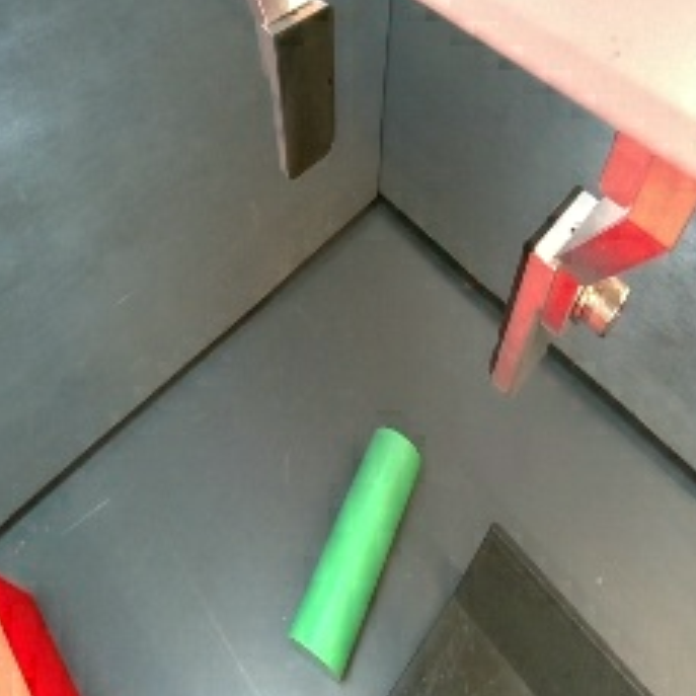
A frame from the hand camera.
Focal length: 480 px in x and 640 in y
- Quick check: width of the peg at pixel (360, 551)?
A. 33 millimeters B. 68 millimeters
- A.
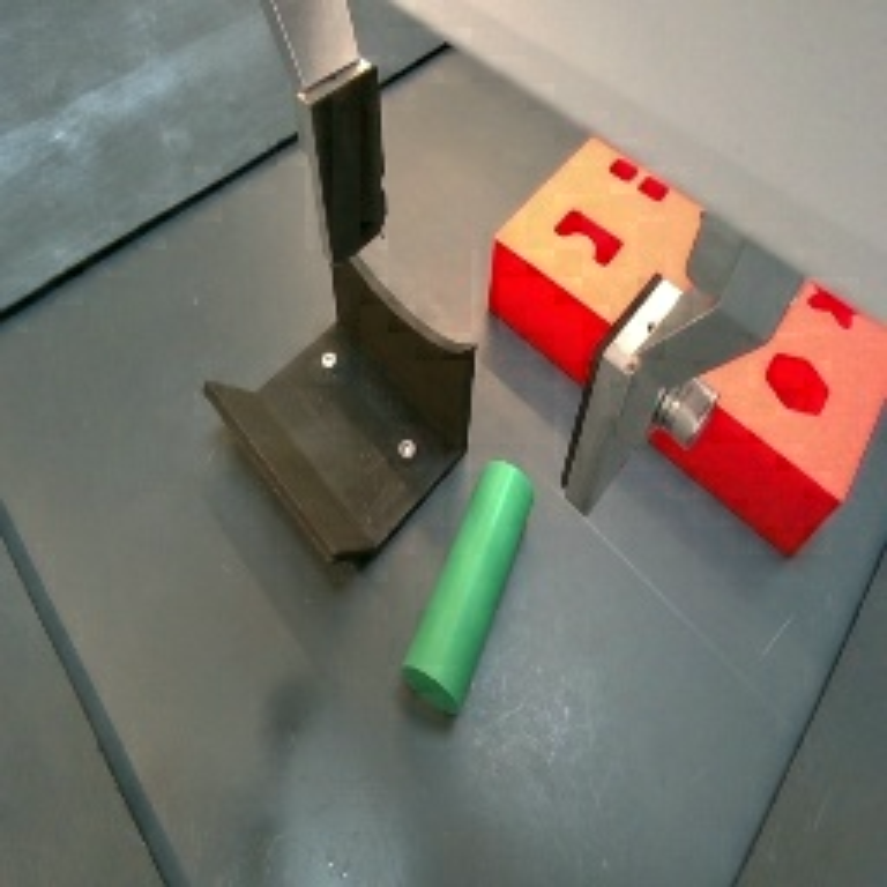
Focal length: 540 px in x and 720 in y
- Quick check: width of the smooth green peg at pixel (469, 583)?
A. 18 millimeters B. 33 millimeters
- B.
